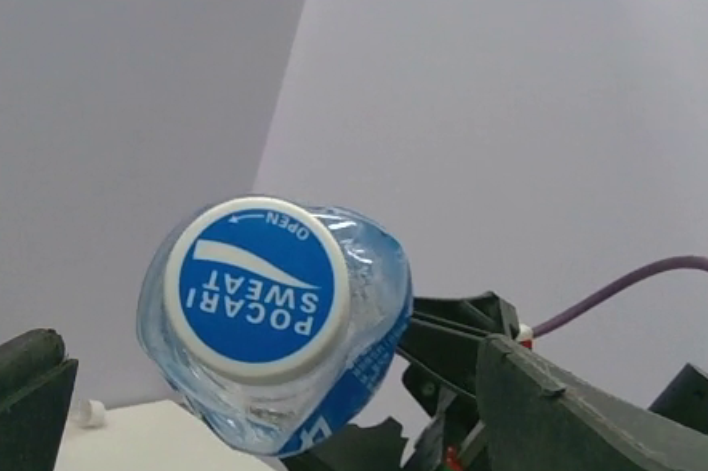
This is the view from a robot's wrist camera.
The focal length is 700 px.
claw tip to the bottle @ (x=274, y=305) distance: 1.4 in
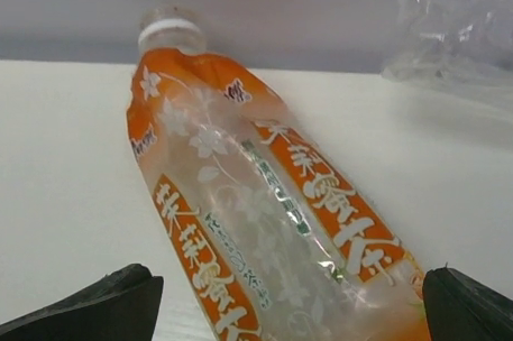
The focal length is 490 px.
claw tip to the bottle @ (x=304, y=274) distance: 0.9 in
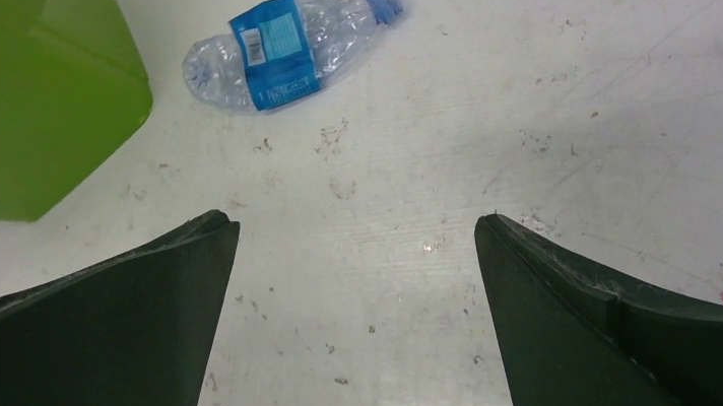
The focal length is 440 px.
claw tip to the bottle @ (x=257, y=83) distance: 10.8 in
